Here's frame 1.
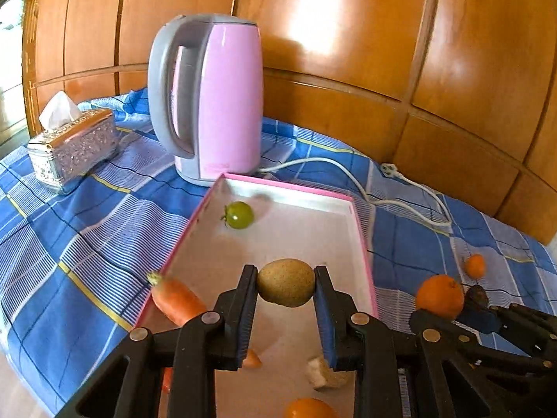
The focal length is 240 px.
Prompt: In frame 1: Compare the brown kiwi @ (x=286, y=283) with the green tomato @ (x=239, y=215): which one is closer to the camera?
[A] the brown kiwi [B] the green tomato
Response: A

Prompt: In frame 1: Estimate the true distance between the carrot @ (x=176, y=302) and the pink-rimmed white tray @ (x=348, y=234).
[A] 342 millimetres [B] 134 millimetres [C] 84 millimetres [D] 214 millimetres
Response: D

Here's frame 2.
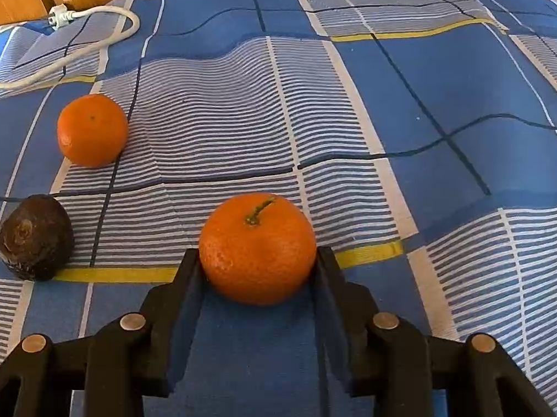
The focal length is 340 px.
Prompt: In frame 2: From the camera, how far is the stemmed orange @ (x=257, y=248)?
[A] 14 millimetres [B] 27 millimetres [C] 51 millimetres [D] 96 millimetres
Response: D

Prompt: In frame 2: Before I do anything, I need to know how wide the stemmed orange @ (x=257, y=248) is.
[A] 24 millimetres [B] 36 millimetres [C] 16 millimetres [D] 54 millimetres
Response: B

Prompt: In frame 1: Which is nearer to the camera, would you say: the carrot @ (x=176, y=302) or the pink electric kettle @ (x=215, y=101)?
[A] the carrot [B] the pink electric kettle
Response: A

